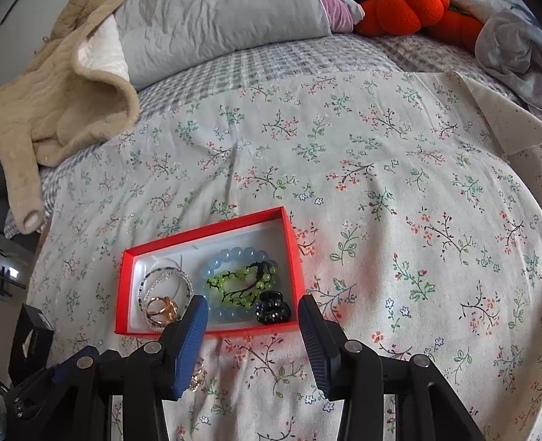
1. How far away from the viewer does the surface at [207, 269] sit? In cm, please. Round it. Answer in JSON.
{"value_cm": 20}
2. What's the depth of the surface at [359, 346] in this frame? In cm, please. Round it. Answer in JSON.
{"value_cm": 7}
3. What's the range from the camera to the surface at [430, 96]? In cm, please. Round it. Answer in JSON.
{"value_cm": 29}
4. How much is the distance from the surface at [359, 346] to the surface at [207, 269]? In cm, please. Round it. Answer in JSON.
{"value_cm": 16}
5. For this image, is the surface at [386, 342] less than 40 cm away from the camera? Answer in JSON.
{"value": true}
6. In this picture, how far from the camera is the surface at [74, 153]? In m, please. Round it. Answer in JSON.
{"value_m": 0.51}
